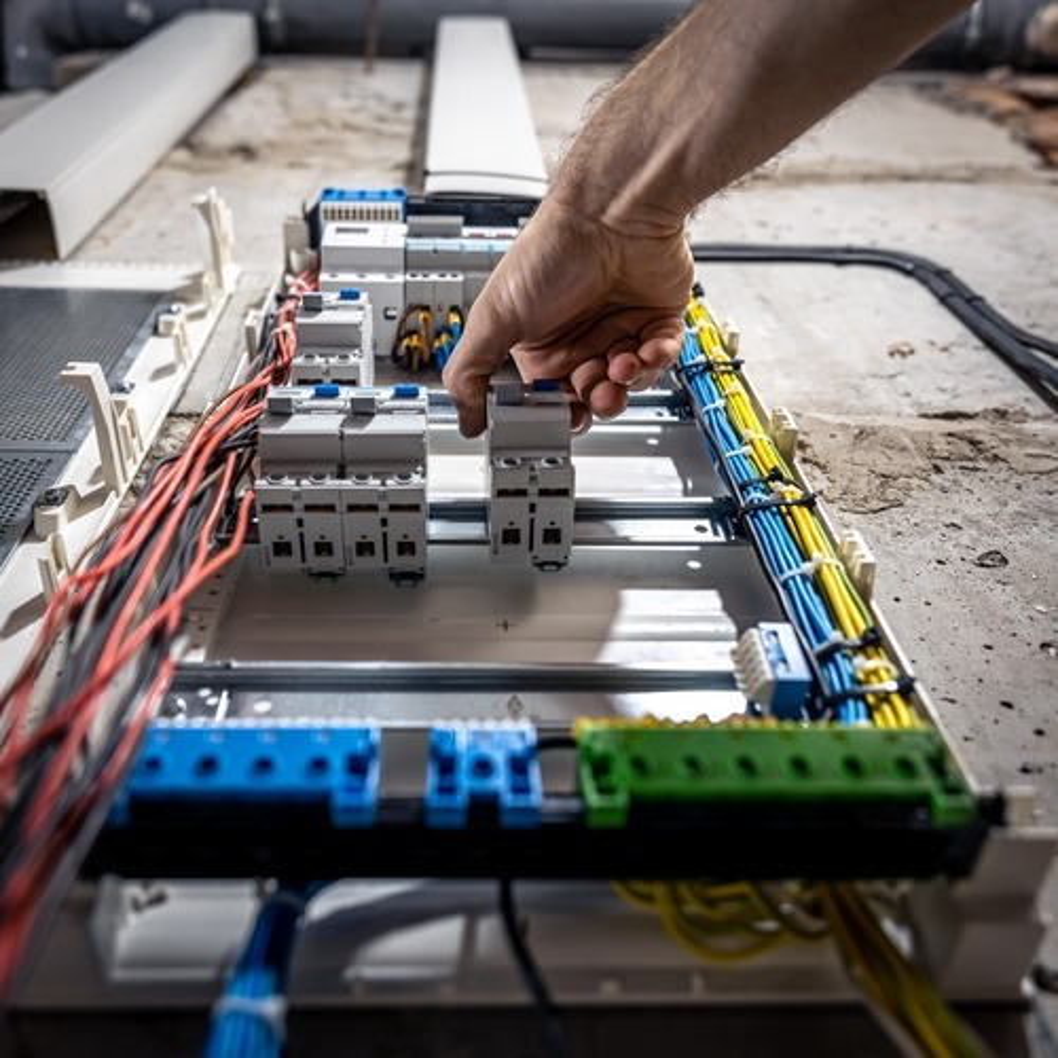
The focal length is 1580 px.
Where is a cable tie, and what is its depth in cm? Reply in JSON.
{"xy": [866, 692], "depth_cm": 49.3}
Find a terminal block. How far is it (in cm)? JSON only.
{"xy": [769, 771], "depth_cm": 44.3}
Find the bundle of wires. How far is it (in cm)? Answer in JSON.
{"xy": [792, 540], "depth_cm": 57.0}
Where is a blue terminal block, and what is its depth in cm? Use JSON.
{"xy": [257, 769], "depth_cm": 43.9}
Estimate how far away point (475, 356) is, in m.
0.592
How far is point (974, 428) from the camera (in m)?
0.763
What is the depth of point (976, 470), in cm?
72.1
